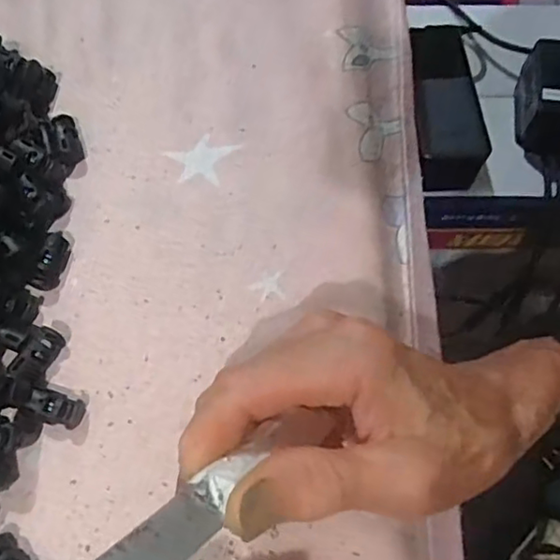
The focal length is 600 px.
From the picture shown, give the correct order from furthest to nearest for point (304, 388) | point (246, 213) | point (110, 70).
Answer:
1. point (110, 70)
2. point (246, 213)
3. point (304, 388)

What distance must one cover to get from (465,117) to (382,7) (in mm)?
133

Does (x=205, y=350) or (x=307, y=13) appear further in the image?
(x=307, y=13)

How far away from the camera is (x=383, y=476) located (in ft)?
0.624

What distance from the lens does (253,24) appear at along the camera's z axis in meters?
0.350

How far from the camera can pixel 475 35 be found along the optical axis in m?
0.542

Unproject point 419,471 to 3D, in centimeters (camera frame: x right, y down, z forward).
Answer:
(4.2, 5.9, 19.2)

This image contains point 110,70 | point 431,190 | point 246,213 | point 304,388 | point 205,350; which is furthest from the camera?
point 431,190

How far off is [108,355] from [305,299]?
9.6cm

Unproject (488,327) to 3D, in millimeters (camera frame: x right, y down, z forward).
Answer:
(184, 42, 562)

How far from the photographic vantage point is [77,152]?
1.016 ft

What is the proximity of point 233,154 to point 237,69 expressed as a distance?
0.191 ft

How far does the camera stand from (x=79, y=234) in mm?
296

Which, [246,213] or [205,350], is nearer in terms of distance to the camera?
[205,350]

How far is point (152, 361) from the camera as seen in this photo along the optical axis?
10.78 inches

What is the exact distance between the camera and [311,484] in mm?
185

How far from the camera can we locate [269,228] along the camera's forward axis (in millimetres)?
302

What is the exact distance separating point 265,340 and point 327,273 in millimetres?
44

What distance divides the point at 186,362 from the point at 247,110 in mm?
144

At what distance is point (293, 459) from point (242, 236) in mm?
136

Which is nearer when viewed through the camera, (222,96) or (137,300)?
(137,300)

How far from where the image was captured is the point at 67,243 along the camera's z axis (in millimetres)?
293

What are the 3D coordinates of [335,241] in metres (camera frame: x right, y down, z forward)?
(0.027, -0.019, 0.300)
